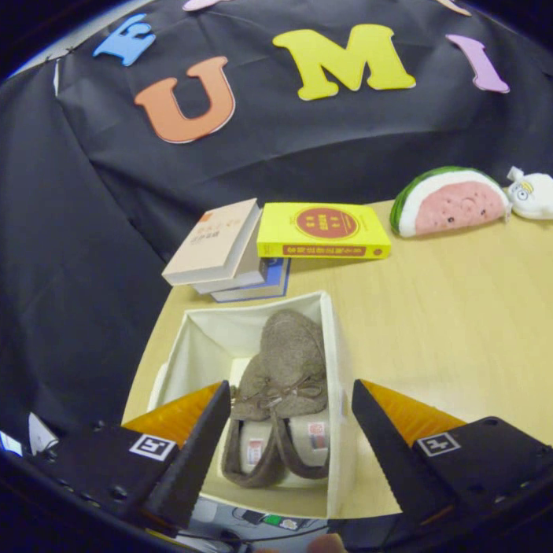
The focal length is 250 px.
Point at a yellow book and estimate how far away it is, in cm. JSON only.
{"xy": [306, 229], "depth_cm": 49.3}
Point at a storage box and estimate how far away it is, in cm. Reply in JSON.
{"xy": [215, 347], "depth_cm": 33.3}
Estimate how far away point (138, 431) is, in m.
0.071
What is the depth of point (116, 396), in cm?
65.6
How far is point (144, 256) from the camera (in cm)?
88.2
